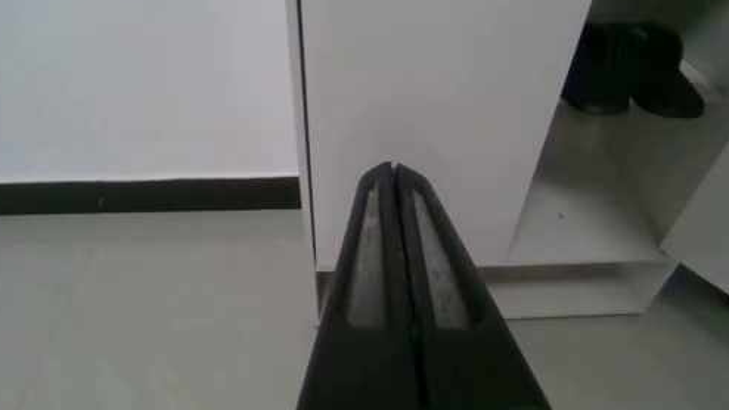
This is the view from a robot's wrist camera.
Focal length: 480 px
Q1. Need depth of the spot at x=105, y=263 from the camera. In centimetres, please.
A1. ~81.7 centimetres

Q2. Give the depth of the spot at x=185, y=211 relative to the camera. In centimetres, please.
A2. ~90.1 centimetres

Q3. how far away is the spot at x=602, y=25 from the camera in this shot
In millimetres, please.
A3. ~646 millimetres

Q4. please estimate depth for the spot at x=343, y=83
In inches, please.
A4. ~17.6 inches

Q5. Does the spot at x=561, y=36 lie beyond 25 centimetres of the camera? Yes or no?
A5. yes

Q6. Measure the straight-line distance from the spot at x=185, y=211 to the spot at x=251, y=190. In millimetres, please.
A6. ~139 millimetres

